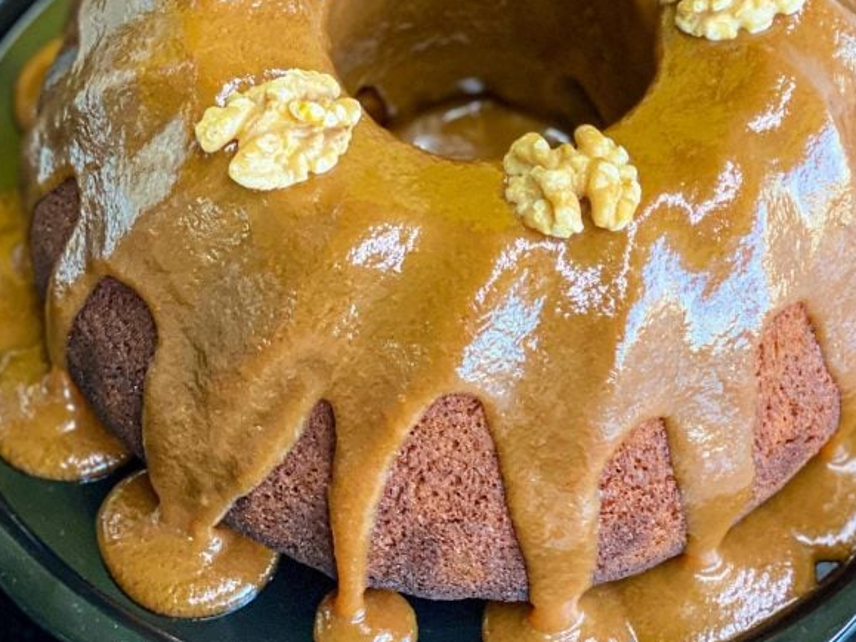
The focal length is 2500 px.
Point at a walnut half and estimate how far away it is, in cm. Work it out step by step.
Position in the image: (281, 129)
Edge pixels: (200, 147), (359, 110)
Size in the image = √((359 − 200)² + (147 − 110)²) = 163 px
Real size ≈ 3.7 cm
Distance = focal length × real size / size in the image = 2500 × 3.7 / 163 = 56.7 cm
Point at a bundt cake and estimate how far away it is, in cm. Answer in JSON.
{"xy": [472, 203], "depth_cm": 55.8}
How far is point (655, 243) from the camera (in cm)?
55.5
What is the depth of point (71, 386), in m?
0.613
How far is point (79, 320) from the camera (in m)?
0.594
